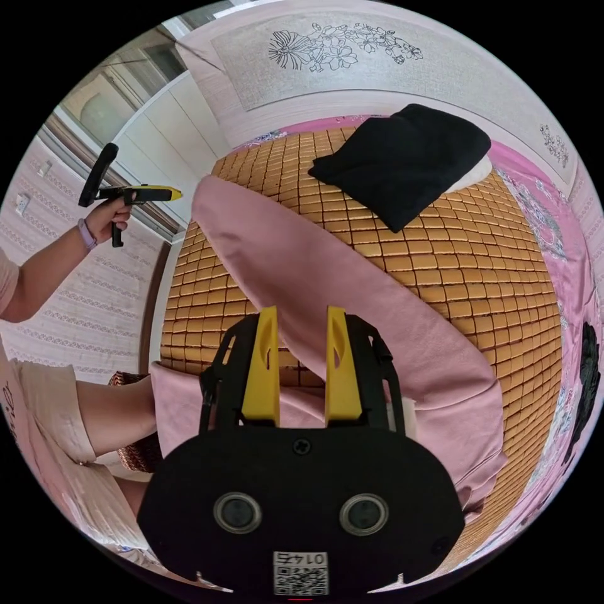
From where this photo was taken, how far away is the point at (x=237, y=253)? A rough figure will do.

30 centimetres

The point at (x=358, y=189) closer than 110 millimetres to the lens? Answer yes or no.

no

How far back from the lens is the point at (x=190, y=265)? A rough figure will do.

34 centimetres

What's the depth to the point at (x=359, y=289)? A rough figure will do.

23 centimetres

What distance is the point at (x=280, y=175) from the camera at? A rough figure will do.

36 centimetres

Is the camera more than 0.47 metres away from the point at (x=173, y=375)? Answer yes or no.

no

